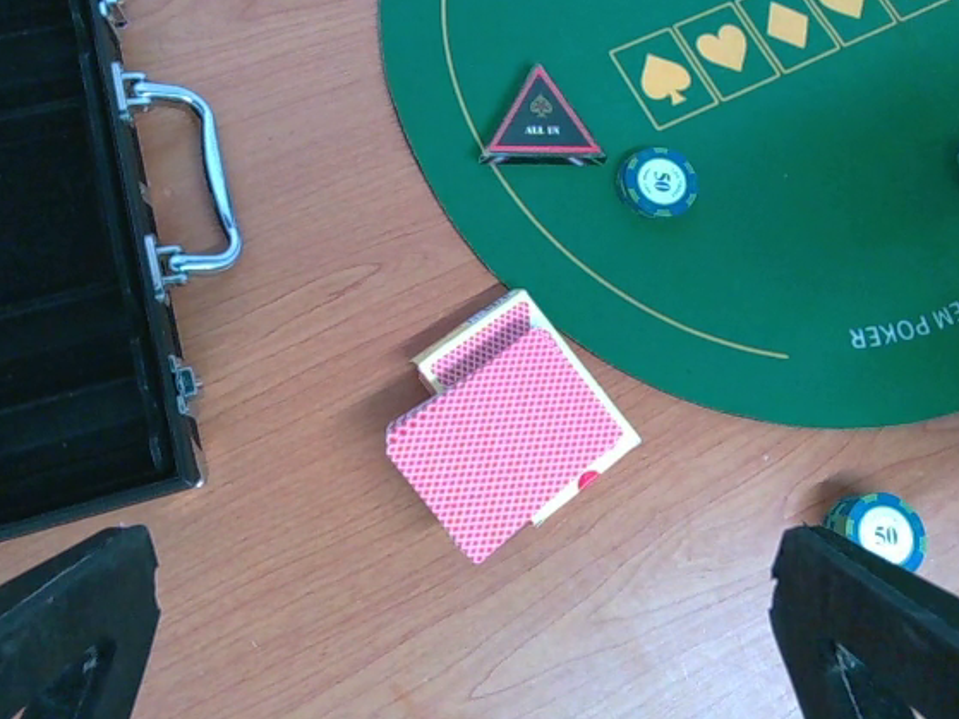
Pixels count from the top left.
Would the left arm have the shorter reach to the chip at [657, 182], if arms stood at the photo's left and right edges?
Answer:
No.
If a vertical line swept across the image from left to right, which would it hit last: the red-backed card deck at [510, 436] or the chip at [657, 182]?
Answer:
The chip.
